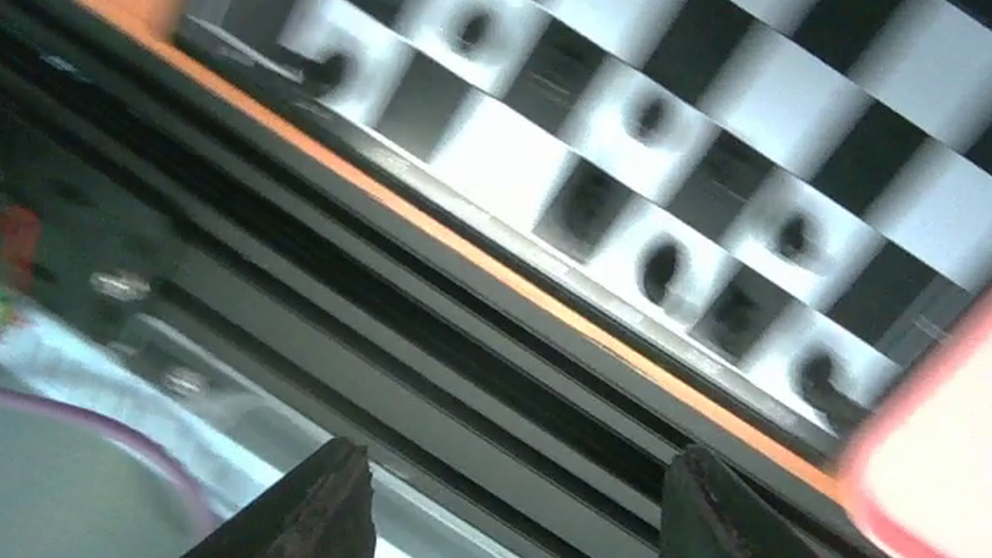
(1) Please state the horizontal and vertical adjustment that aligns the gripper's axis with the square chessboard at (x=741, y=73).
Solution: right by 64 mm, then up by 27 mm
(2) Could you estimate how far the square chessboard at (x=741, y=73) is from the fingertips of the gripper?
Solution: 155 mm
